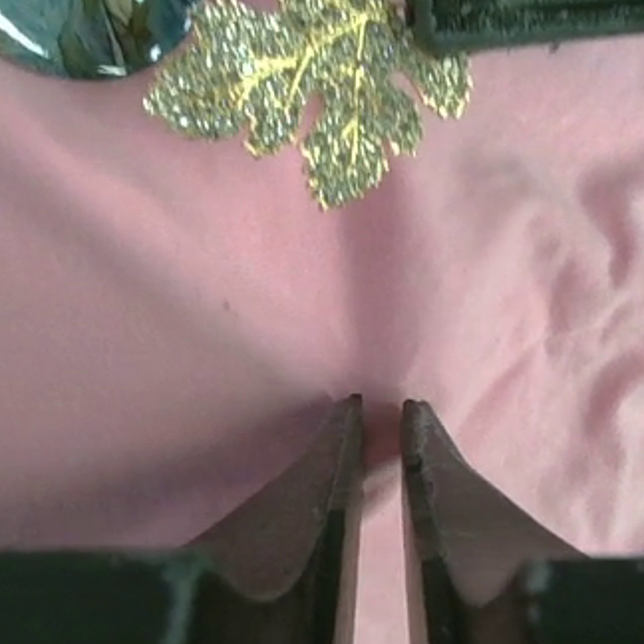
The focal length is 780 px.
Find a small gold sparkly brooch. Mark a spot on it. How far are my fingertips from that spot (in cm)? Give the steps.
Where the fingertips would meet: at (378, 420), depth ≈ 14.9 cm
Small gold sparkly brooch: at (251, 64), depth ≈ 9.7 cm
Forward = object depth - fingertip depth = 9.7 - 14.9 = -5.2 cm
Right of the fingertips ≈ -1.5 cm
Down from the fingertips ≈ -5.1 cm
Distance = √(forward² + right² + down²) = √((-5.2)² + (-1.5)² + (-5.1)²) = 7.4 cm
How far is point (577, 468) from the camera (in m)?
0.193
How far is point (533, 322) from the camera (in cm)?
17.7
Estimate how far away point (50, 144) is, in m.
0.116
